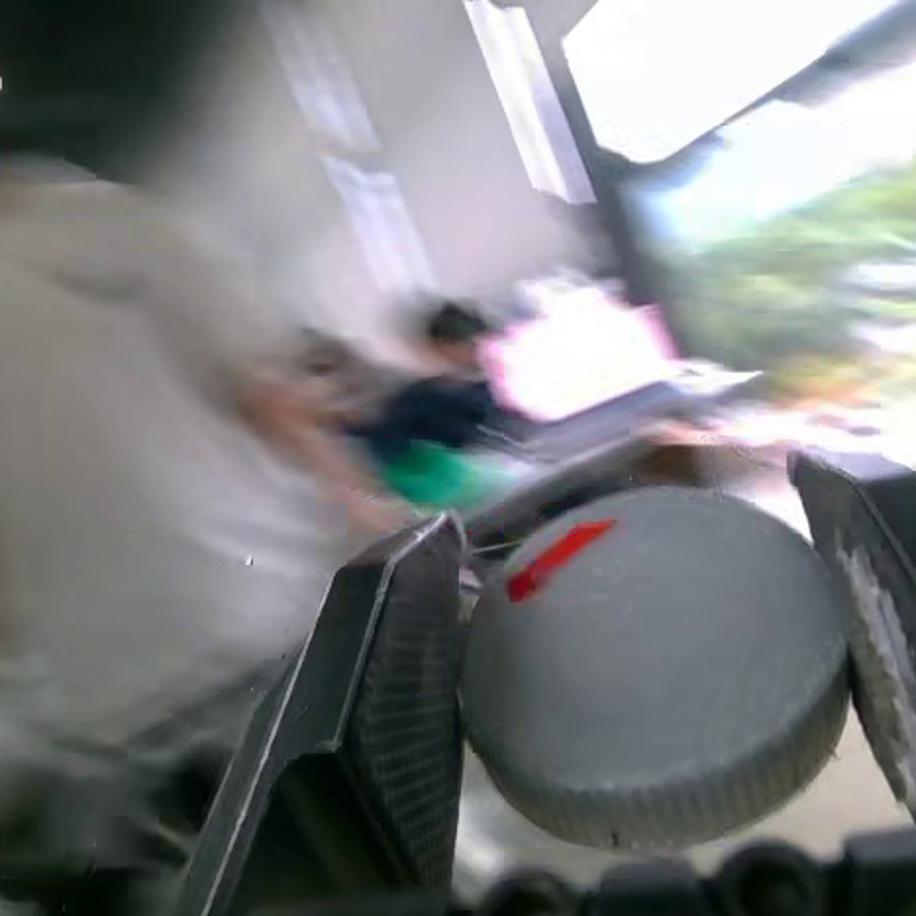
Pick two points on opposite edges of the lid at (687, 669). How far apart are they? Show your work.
Actual size ≈ 4.4 cm
Endpoints: (463, 669), (848, 669)
Size in the image = 848 - 463 = 385 px
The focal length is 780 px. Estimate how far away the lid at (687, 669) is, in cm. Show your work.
Distance = focal length * actual size / size in the image = 780 * 4.4 / 385 = 8.9 cm
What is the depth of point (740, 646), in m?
0.083
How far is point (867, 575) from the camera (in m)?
0.076
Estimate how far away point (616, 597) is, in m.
0.092
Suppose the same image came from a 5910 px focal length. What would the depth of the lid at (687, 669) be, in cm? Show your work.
Distance = focal length * actual size / size in the image = 5910 * 4.4 / 385 = 67.5 cm
